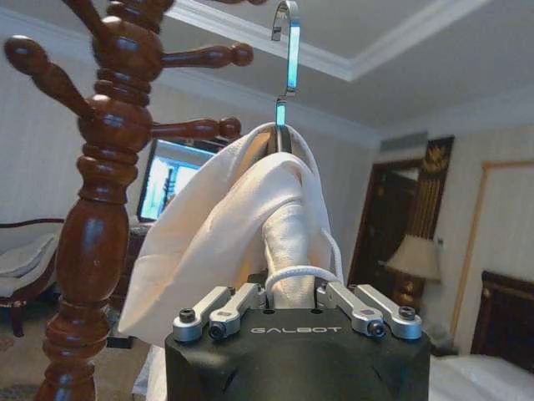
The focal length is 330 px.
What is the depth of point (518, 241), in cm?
216.4
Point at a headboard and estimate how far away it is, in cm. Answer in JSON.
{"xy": [505, 322], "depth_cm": 208.6}
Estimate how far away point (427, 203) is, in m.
2.96
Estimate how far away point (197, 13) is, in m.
2.37
